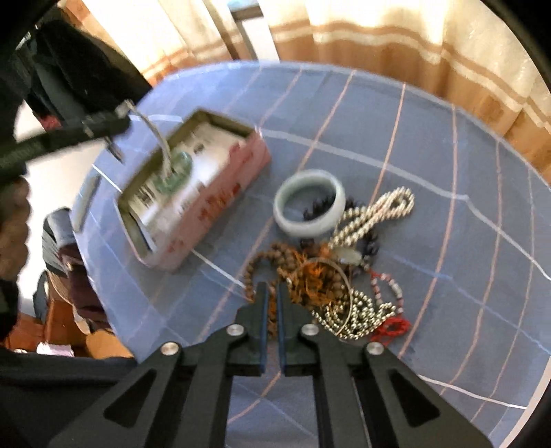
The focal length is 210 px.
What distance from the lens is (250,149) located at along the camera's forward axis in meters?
0.215

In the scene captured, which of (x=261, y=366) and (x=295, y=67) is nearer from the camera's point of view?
(x=261, y=366)

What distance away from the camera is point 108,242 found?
299mm

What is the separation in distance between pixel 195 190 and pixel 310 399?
0.923ft

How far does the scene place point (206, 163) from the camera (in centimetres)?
28.0

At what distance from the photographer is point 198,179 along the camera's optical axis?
0.274m

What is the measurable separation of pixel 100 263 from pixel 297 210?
13.92 inches

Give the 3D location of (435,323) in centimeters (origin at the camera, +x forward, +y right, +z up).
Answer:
(13.8, 15.3, -8.2)

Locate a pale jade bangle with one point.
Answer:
(310, 203)

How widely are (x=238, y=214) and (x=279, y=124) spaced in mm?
142

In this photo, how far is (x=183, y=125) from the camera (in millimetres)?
275

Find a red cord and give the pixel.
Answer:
[393,327]

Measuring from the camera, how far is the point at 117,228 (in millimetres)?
301

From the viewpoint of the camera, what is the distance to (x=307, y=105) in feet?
0.862

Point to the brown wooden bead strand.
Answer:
(254, 263)

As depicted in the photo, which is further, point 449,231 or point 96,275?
point 96,275

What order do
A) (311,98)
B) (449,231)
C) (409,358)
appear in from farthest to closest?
(311,98) > (449,231) > (409,358)

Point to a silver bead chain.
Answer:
[362,310]

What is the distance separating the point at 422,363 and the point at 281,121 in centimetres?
33.4

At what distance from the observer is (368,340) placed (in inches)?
6.08

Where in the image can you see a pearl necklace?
[375, 214]

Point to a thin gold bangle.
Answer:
(340, 272)

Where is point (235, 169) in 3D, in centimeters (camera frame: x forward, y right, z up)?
(21.8, -3.7, 7.0)
